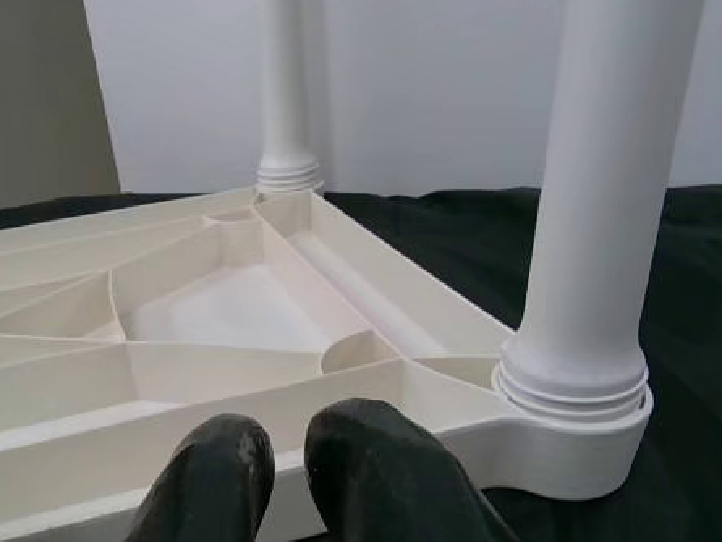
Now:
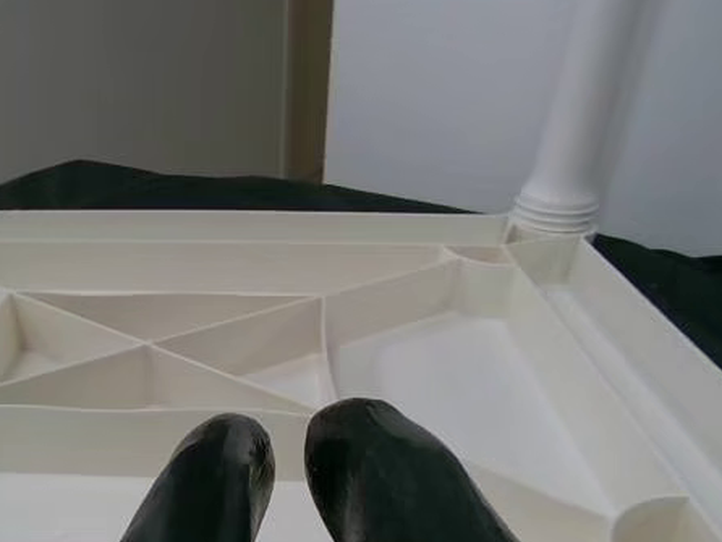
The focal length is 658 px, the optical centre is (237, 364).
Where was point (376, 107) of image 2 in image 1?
[148, 120]
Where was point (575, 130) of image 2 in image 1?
[287, 110]
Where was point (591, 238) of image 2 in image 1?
[320, 191]
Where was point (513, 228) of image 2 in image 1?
[260, 195]
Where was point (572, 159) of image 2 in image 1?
[290, 133]
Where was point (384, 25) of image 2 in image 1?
[138, 51]
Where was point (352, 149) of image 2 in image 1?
[137, 159]
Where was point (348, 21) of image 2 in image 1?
[109, 52]
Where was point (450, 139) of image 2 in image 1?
[212, 137]
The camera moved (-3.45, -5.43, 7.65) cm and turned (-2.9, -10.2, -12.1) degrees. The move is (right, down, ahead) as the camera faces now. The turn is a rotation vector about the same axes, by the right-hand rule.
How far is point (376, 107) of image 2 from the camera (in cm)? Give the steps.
Match in image 1: (148, 120)
Lens distortion: small
With the camera's turn undone = (148, 120) rotated by (2.9, 10.2, 12.1) degrees = (322, 81)
Parallax in x = 322 - 376 = -54 px
Pixels from centre = 322 - 237 = 85 px
Depth = (focal length × move right - pixels from centre × move ahead) / parallax = (658 × (-3.45) - 85 × 7.65) / (-54) = (-2270.1 - 650.25) / (-54) = -2920.35 / (-54) = 54.1 cm
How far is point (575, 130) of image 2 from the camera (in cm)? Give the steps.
Match in image 1: (287, 110)
Lens distortion: small
With the camera's turn undone = (287, 110) rotated by (2.9, 10.2, 12.1) degrees = (469, 91)
Parallax in x = 469 - 575 = -106 px
Pixels from centre = 469 - 237 = 232 px
Depth = (focal length × move right - pixels from centre × move ahead) / parallax = (658 × (-3.45) - 232 × 7.65) / (-106) = (-2270.1 - 1774.8) / (-106) = -4044.9 / (-106) = 38.2 cm
